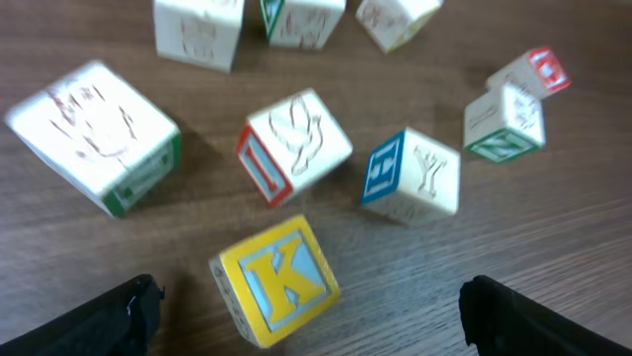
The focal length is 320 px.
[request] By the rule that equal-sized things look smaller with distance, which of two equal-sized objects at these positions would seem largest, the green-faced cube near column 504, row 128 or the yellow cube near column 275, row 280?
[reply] the yellow cube
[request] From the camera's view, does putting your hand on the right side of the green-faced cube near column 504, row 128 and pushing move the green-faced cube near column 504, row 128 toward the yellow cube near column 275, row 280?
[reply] yes
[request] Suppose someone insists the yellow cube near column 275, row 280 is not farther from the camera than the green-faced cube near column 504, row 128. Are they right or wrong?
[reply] right
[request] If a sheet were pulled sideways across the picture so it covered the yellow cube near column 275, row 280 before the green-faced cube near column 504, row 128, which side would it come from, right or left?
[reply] left
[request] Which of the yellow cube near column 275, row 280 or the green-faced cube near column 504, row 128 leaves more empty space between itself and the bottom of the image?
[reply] the green-faced cube
